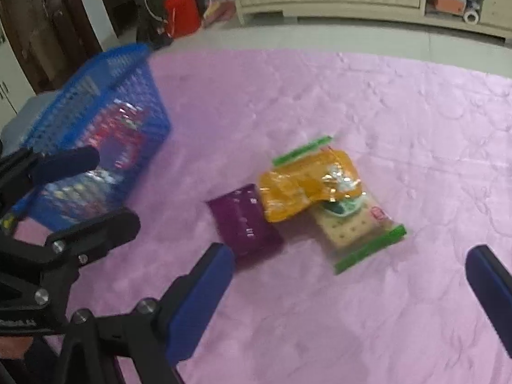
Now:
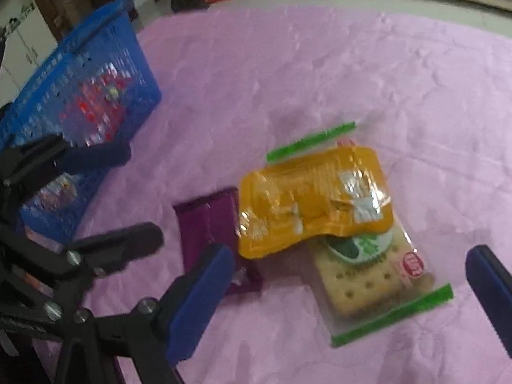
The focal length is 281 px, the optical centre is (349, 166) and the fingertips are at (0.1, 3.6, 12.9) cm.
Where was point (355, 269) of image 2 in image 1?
[343, 219]
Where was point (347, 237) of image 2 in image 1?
[335, 201]
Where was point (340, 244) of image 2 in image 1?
[332, 207]
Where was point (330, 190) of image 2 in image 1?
[321, 176]
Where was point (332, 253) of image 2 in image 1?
[327, 213]
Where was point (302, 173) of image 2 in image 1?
[300, 169]
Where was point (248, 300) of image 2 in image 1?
[273, 254]
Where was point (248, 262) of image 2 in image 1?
[271, 229]
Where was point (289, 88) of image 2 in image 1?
[279, 115]
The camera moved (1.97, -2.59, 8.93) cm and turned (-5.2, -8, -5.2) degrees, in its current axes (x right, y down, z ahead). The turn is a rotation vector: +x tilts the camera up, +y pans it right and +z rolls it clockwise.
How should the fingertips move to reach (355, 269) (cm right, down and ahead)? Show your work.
Match in image 1: (343, 219)
Lens distortion: small
With the camera's turn undone = (343, 219) rotated by (5.2, 8, 5.2) degrees = (379, 194)
Parallax in y = 194 - 269 = -75 px
Pixels from centre = 194 - 166 = 28 px
Depth = (focal length * move down - pixels from centre * move ahead) / parallax = (281 * (-2.59) - 28 * 8.93) / (-75) = (-727.79 - 250.04) / (-75) = -977.83 / (-75) = 13.0 cm
Right of the camera: about 0.3 cm
Down from the camera: about 5.0 cm
Offset = (right, down, depth) - fingertips = (0.3, 5.0, 13.0) - (0.1, 3.6, 12.9) = (0.2, 1.4, 0.1) cm
Is that point where the fingertips would close? maybe
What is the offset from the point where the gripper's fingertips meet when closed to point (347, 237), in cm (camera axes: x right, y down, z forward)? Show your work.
Match in image 1: (335, 201)
Lens distortion: small
With the camera's turn undone = (335, 201) rotated by (5.2, 8, 5.2) degrees = (372, 176)
Parallax in y = 176 - 237 = -61 px
Pixels from centre = 176 - 166 = 10 px
Depth = (focal length * move down - pixels from centre * move ahead) / parallax = (281 * (-2.59) - 10 * 8.93) / (-61) = (-727.79 - 89.3) / (-61) = -817.09 / (-61) = 13.4 cm
Right of the camera = (x - centre x) * depth / focal length = (347 - 349) * 13.4 / 281 = -0.1 cm
Down from the camera = (y - centre y) * depth / focal length = (237 - 166) * 13.4 / 281 = 3.4 cm
Offset = (right, down, depth) - fingertips = (-0.1, 3.4, 13.4) - (0.1, 3.6, 12.9) = (-0.2, -0.2, 0.5) cm
Is that point where the fingertips would close? maybe
